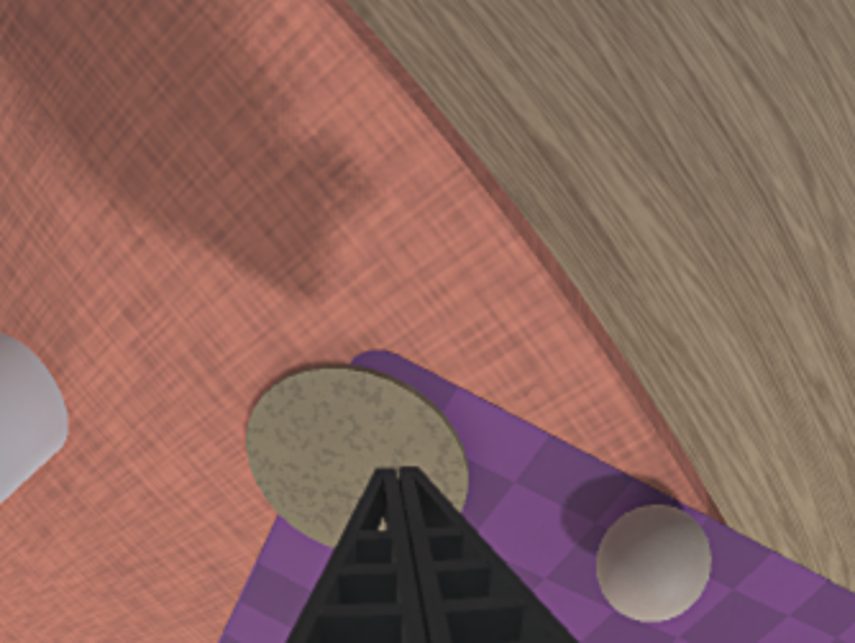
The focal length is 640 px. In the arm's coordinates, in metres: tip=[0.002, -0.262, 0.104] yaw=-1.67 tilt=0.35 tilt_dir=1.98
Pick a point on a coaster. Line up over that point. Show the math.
Coaster: pixel (341, 441)
Going straight down, the gripper lands at: (456, 328)
Error right in the image ≈ -0.040 m
Error up in the image ≈ -0.050 m
Image right, in the arm's axes = (cos(yaw), sin(yaw)) = (cos(-1.67), sin(-1.67)) = (-0.099, -0.995)
Image up, in the arm's axes = (-sin(yaw), cos(yaw)) = (0.995, -0.099)
Move = error right · image right + error up · image up = -0.040 · (-0.099, -0.995) + (-0.050) · (0.995, -0.099) = (-0.046, 0.045) m
Target = tip + move = (0.002, -0.262) + (-0.046, 0.045) = (-0.044, -0.217) m
Distance to move = √((-0.046)² + 0.045²) = 0.064 m
Already lined up (within 0.02 m)? 0.064 ≥ 0.02, so no
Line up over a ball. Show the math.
Ball: pixel (654, 562)
Going straight down, the gripper lands at: (456, 328)
Error right in the image ≈ 0.077 m
Error up in the image ≈ -0.059 m
Image right, in the arm's axes = (cos(yaw), sin(yaw)) = (cos(-1.67), sin(-1.67)) = (-0.099, -0.995)
Image up, in the arm's axes = (-sin(yaw), cos(yaw)) = (0.995, -0.099)
Move = error right · image right + error up · image up = 0.077 · (-0.099, -0.995) + (-0.059) · (0.995, -0.099) = (-0.066, -0.071) m
Target = tip + move = (0.002, -0.262) + (-0.066, -0.071) = (-0.064, -0.333) m
Distance to move = √((-0.066)² + (-0.071)²) = 0.097 m
Already lined up (within 0.02 m)? 0.097 ≥ 0.02, so no
